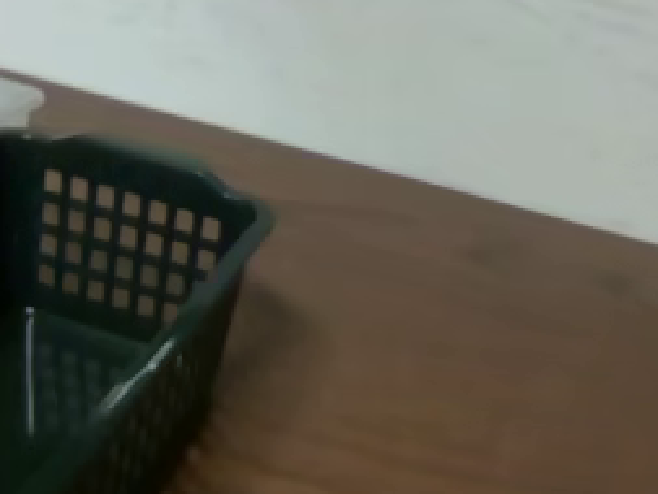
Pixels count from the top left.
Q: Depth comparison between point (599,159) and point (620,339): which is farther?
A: Looks like point (599,159).
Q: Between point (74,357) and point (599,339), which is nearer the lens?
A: Point (74,357) is in front.
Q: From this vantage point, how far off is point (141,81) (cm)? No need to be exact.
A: Around 64 centimetres.
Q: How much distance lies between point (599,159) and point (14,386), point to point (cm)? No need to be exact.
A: Just about 41 centimetres.
